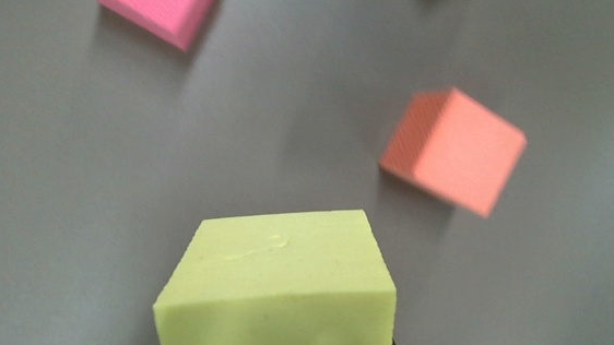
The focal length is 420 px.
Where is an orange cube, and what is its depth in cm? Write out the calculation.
Position in the image: (452, 150)
Opposite edges: (401, 119), (509, 176)
Span in the image = sqrt((509 - 401)^2 + (176 - 119)^2) = 122 px
Real span ≈ 8.5 cm
Depth = focal length * real span / span in the image = 420 * 8.5 / 122 = 29.3 cm
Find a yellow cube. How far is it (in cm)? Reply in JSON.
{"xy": [282, 340], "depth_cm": 10.6}
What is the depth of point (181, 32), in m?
0.24
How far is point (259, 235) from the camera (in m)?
0.14
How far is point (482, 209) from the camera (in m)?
0.28
